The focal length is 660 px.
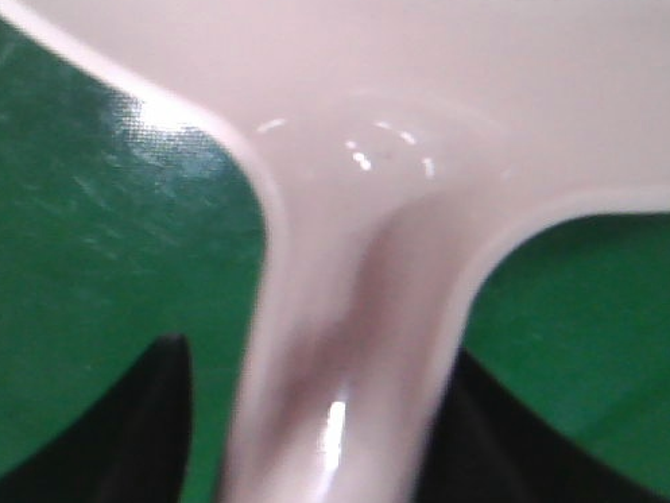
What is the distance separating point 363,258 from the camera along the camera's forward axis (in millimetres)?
101

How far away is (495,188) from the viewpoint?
0.362ft

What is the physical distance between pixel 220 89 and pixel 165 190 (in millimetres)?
53

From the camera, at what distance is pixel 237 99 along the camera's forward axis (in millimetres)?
121

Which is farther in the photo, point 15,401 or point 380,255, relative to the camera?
point 15,401

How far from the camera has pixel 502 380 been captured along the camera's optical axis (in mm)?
182

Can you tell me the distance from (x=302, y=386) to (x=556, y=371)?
10.3 centimetres

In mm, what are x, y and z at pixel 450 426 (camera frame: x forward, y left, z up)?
(91, -15, -23)

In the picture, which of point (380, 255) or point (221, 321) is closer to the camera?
point (380, 255)

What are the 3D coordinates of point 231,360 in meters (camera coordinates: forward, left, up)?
(0.194, 0.030, -0.032)

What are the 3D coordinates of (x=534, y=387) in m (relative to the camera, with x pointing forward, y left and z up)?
(0.183, -0.053, -0.036)

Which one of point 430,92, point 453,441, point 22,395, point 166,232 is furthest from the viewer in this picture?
point 22,395

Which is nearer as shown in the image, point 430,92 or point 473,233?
point 473,233

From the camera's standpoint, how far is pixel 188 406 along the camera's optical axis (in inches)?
3.94

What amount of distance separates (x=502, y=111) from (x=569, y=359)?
0.081 metres

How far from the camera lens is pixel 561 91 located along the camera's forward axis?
5.00 inches

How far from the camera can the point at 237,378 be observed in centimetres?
19.7

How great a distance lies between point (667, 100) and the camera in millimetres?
127

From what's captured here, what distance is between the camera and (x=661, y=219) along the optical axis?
0.517 ft

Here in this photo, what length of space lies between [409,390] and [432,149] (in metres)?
0.040

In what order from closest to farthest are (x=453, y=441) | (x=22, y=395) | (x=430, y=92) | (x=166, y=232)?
(x=453, y=441) → (x=430, y=92) → (x=166, y=232) → (x=22, y=395)

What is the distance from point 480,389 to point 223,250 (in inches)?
3.72

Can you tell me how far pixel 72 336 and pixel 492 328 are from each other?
119 mm
